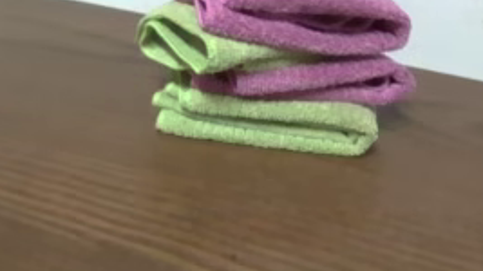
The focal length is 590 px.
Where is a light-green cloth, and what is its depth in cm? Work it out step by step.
Location: (328, 129)
Edges: (155, 104), (377, 135)
Apparent size = √((377 − 155)² + (135 − 104)²) = 224 px
Actual size ≈ 16.2 cm
Distance from the camera = focal length × actual size ÷ apparent size = 590 × 16.2 ÷ 224 = 42.7 cm
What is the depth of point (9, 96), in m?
0.466
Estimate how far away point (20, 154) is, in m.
0.402
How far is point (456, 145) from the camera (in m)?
0.464
